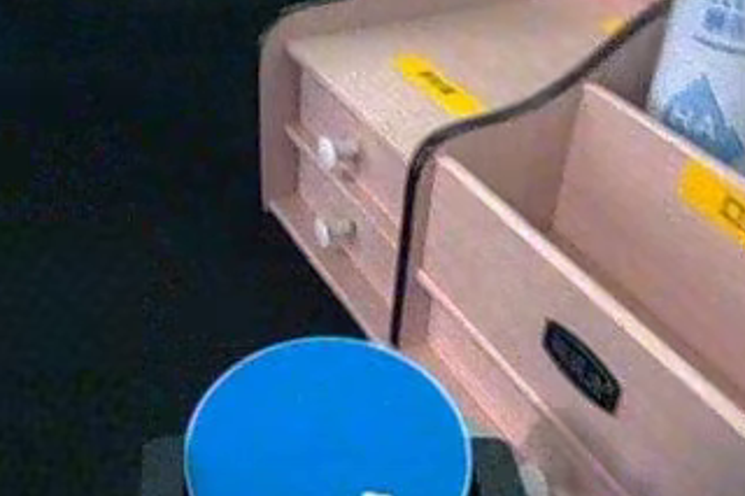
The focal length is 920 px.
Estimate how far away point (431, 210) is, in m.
0.302
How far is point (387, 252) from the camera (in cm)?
34.8
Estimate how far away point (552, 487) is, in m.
0.279
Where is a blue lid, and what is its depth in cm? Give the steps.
Location: (329, 452)
Endpoints: (187, 459), (469, 459)
Apparent size = 469 - 187 = 282 px
Real size ≈ 4.5 cm
Depth = focal length × real size / apparent size = 920 × 4.5 / 282 = 14.7 cm
